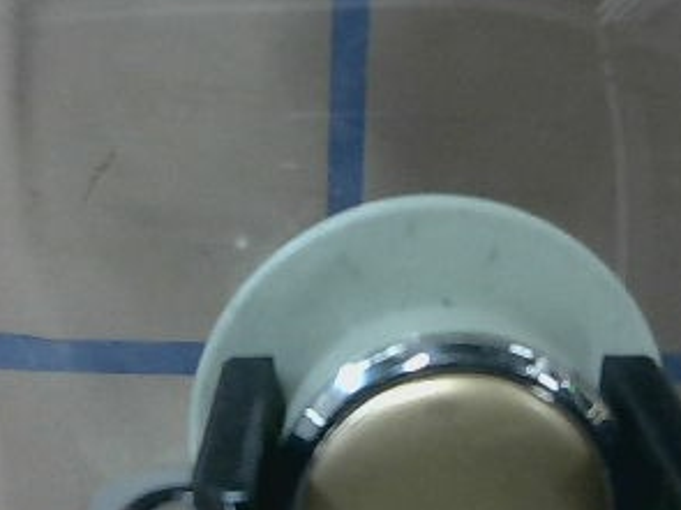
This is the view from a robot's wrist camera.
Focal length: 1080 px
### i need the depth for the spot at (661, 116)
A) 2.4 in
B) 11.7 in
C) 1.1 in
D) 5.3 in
B

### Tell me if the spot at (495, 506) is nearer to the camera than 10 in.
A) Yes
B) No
A

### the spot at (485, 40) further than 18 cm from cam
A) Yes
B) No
A

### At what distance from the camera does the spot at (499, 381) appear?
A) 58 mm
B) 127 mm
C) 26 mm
B

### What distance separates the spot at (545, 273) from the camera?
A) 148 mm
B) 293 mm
A

